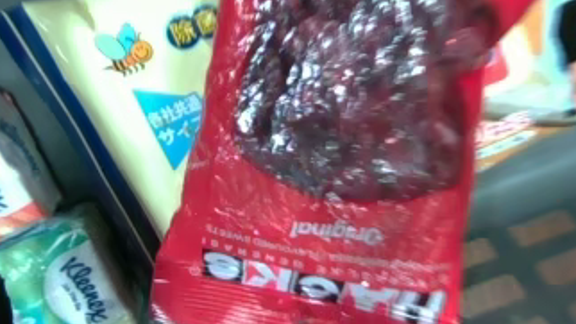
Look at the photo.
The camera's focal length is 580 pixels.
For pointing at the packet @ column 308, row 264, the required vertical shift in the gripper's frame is down.
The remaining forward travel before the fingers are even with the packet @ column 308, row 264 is 0.08 metres.
